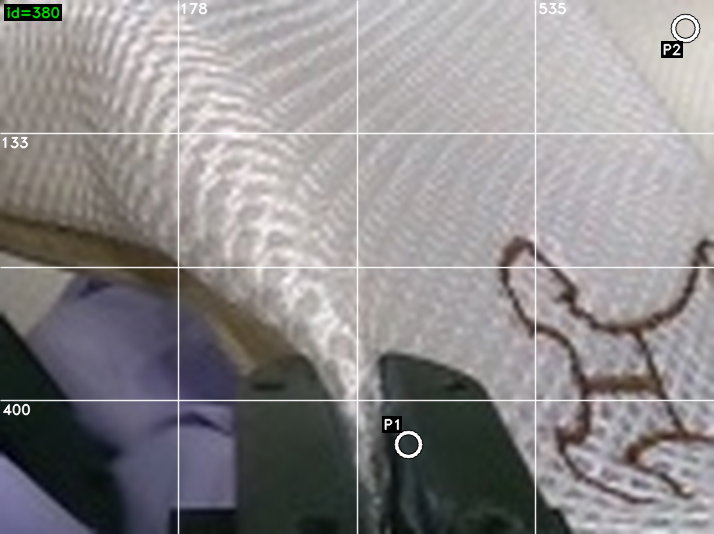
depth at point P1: 8.9 centimeters.
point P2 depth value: 39.1 centimeters.
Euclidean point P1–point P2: 33.2 centimeters.
